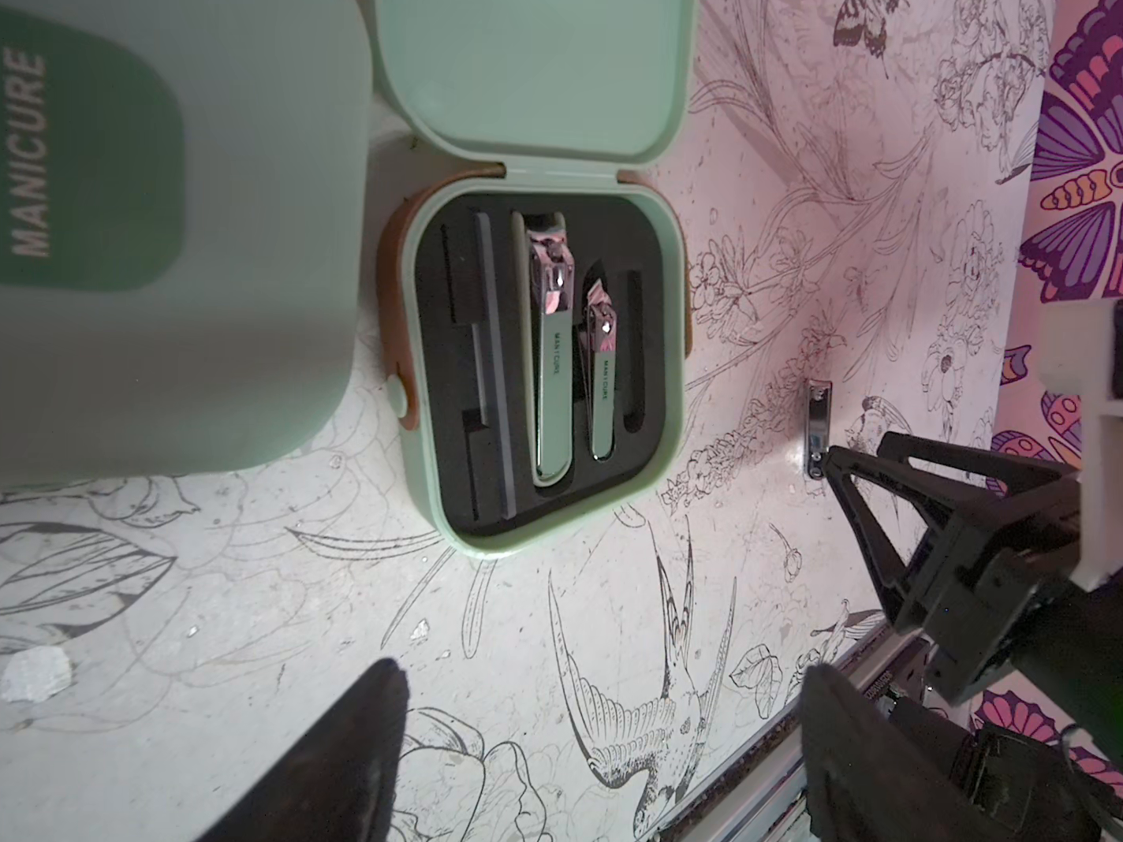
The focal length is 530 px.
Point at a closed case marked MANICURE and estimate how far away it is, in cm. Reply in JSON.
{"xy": [80, 216], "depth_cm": 9.3}
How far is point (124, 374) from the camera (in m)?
0.099
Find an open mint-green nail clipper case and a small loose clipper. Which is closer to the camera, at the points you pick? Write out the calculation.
Open mint-green nail clipper case: pixel (549, 372), depth ≈ 17.3 cm
Small loose clipper: pixel (819, 418), depth ≈ 30.5 cm
Compare the depths: 17.3 < 30.5
Closer to the camera: open mint-green nail clipper case
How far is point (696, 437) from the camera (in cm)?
25.1
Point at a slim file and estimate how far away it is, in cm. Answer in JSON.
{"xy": [492, 353], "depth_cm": 16.1}
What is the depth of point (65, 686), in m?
0.121
